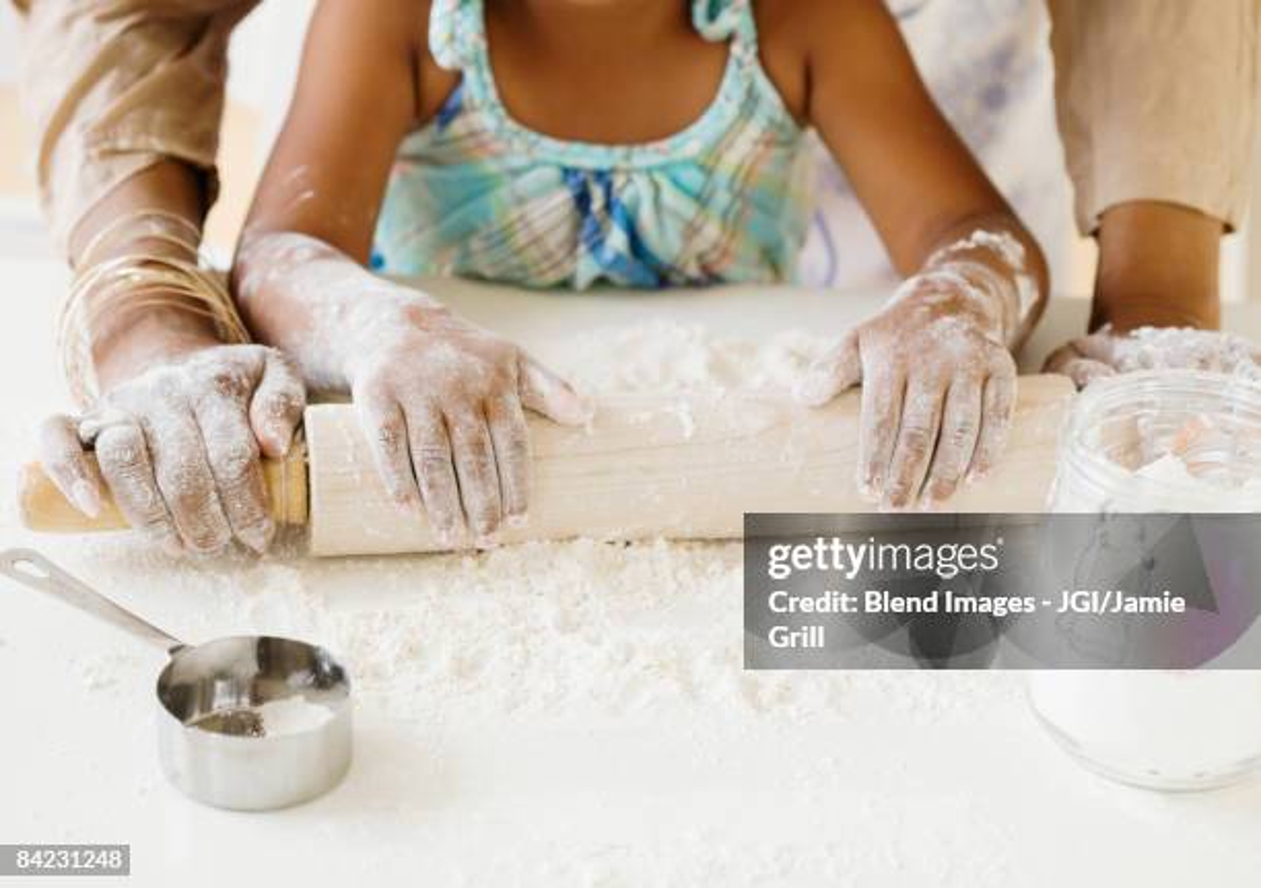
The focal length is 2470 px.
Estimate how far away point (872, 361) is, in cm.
85.4
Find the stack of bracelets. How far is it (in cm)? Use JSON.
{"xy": [139, 289], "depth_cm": 92.1}
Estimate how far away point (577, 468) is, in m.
0.835
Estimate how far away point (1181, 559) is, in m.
0.722
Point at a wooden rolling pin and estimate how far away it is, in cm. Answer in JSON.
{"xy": [621, 474], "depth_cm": 83.6}
